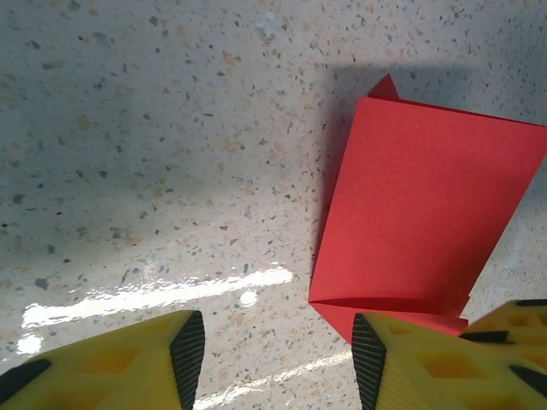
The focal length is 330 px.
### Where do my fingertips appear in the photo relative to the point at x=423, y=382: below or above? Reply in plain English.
In the photo, the fingertips are above the point at x=423, y=382.

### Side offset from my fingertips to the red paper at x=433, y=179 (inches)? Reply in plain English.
Roughly 2.7 in to the right.

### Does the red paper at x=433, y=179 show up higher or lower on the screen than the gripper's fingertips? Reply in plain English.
In the picture, the red paper at x=433, y=179 appears higher than the gripper's fingertips.

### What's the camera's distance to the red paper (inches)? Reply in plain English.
Looks like 5.7 in.

